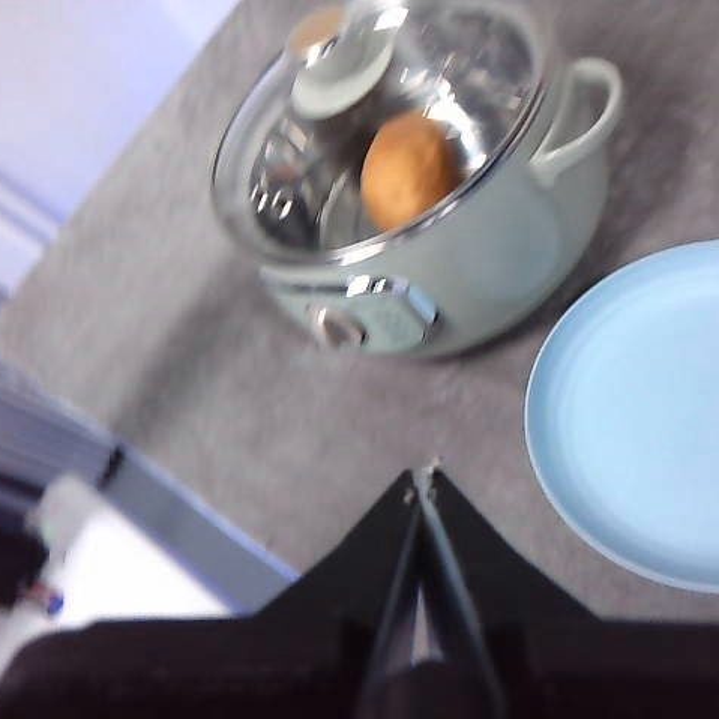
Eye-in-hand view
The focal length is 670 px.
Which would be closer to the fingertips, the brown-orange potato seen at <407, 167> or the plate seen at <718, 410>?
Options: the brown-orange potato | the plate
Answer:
the plate
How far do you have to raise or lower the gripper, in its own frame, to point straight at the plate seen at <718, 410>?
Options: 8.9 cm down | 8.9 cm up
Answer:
8.9 cm down
